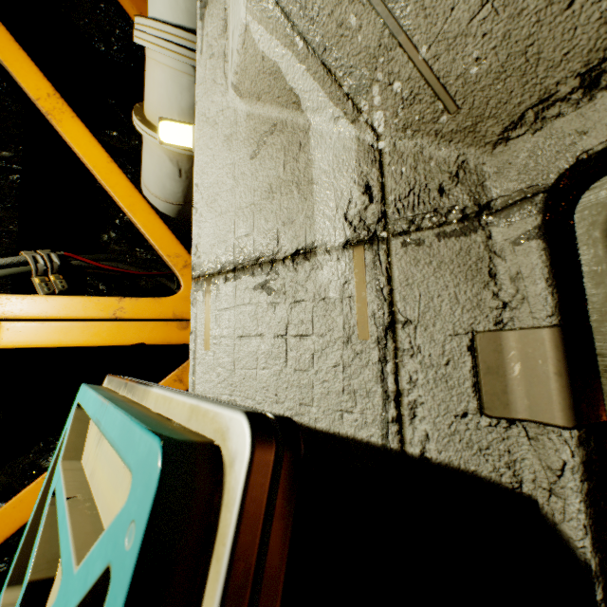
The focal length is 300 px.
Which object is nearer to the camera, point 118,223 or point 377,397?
point 377,397

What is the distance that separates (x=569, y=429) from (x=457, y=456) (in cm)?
23

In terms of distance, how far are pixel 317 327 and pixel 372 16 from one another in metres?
0.78

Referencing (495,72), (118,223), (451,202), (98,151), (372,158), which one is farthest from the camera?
(118,223)

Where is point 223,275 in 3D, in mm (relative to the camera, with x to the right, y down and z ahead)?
(-314, -109, 1188)

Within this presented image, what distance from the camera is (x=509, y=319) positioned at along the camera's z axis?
67cm

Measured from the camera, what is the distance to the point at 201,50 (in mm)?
1432

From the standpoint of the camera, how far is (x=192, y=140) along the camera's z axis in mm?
1634

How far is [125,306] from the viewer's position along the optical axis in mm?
2492

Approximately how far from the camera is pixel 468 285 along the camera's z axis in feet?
2.37

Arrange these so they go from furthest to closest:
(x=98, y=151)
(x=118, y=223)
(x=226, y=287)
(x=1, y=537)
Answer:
(x=118, y=223), (x=98, y=151), (x=1, y=537), (x=226, y=287)

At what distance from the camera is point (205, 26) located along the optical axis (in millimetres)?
1437

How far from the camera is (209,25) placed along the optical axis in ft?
4.66

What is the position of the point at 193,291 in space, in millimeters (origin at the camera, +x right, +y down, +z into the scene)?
(-459, -50, 1272)

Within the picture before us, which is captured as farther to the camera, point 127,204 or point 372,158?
point 127,204

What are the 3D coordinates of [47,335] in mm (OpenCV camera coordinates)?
(-1926, 239, 2287)

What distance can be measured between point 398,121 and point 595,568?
1.03 meters

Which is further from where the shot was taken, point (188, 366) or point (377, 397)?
point (188, 366)

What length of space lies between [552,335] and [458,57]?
23.9 inches

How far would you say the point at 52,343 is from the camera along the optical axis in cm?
229

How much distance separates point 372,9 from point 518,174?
50 centimetres

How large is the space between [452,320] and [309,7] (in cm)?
88

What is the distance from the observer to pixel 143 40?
6.03 feet
